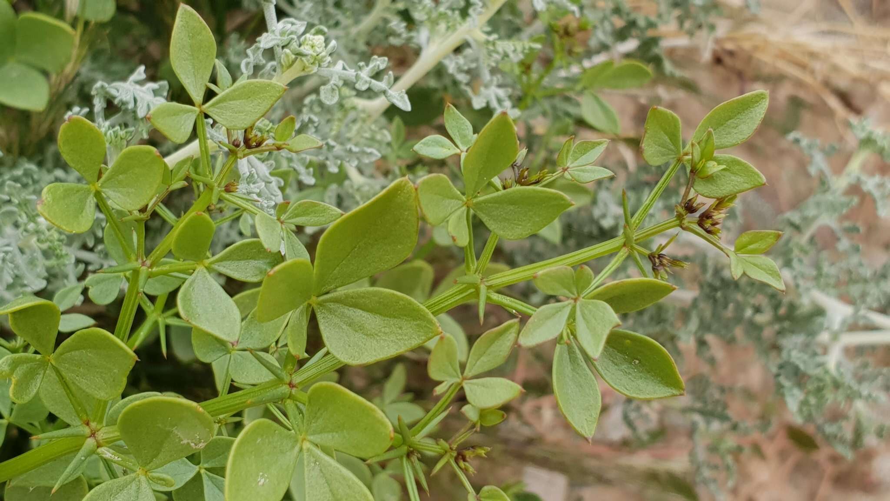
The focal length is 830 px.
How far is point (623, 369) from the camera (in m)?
0.118
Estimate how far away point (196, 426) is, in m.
0.107
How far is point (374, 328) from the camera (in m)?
0.111
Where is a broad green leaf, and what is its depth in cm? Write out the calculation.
Location: (372, 325)
Edge pixels: (319, 323), (438, 326)
Span in pixels = √((438 - 319)² + (326 - 323)²) = 119 px
Real span ≈ 1.6 cm
Distance from the camera = focal length · real span / span in pixels = 830 · 1.6 / 119 = 11.2 cm
